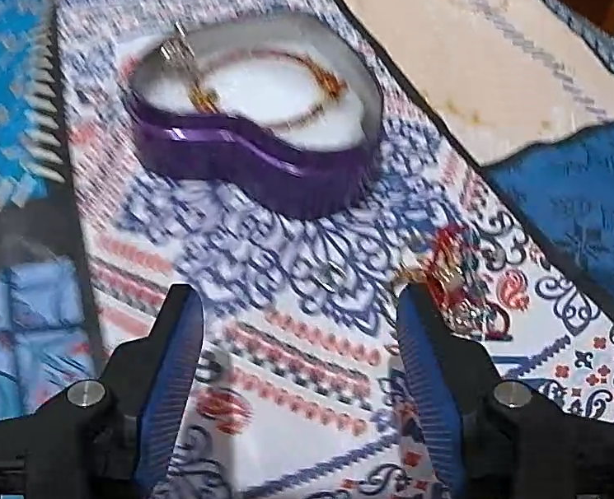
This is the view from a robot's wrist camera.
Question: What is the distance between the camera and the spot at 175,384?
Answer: around 9.7 centimetres

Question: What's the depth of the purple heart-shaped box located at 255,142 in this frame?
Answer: around 17.4 centimetres

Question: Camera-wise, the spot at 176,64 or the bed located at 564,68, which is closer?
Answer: the spot at 176,64

